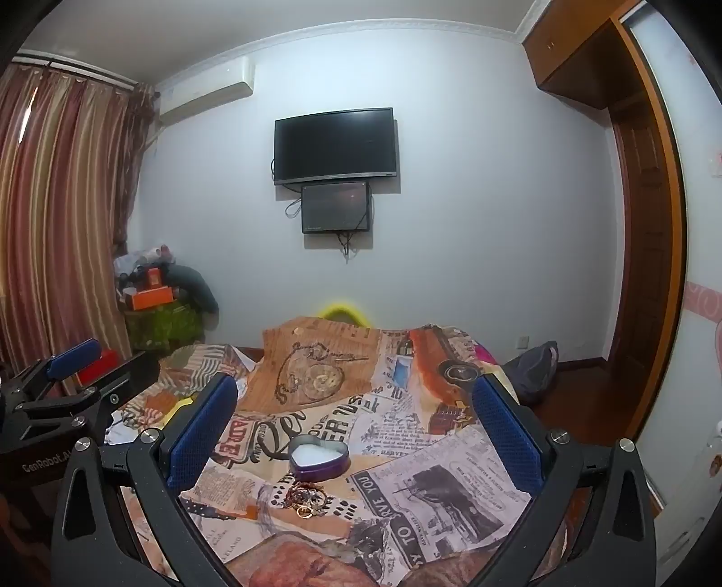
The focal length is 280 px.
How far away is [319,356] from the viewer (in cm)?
86.0

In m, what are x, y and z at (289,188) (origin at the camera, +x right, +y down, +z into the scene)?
(-0.389, -0.680, 1.596)

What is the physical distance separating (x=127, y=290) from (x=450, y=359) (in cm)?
189.8

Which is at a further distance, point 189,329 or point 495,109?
point 189,329

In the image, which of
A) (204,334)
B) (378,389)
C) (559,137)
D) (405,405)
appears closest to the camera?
(405,405)

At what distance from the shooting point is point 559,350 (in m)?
1.578

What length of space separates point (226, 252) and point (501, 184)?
5.965 ft

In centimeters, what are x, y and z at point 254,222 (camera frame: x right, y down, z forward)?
(-63.3, -48.9, 167.1)

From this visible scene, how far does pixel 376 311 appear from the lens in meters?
1.695

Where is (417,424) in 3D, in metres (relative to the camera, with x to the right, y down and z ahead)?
(0.128, 0.248, 0.499)

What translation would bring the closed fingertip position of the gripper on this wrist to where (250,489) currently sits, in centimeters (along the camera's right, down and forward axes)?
(-15.0, 24.1, 18.6)

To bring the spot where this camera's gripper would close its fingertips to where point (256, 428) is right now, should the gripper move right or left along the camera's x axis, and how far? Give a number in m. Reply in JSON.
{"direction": "left", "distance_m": 0.193}

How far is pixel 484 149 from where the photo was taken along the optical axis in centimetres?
137.2

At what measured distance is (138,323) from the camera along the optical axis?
4.706 feet

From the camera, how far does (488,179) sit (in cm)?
141.4

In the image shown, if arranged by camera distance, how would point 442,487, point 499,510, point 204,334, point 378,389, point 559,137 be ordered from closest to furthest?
point 499,510, point 442,487, point 378,389, point 559,137, point 204,334

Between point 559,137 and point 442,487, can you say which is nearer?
point 442,487

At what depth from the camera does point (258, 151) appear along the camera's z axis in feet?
5.127

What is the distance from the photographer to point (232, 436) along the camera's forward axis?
1.527ft

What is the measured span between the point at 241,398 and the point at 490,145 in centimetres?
181.2

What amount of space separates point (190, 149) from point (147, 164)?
516 millimetres

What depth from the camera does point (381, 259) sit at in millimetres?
1619

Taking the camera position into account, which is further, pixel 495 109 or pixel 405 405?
pixel 495 109

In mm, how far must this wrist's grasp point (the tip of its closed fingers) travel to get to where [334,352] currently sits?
764

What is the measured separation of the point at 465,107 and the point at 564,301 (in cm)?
142.5

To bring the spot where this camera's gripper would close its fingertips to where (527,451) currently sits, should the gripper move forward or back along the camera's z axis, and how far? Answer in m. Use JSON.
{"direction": "back", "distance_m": 0.063}

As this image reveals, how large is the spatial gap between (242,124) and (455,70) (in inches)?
57.75
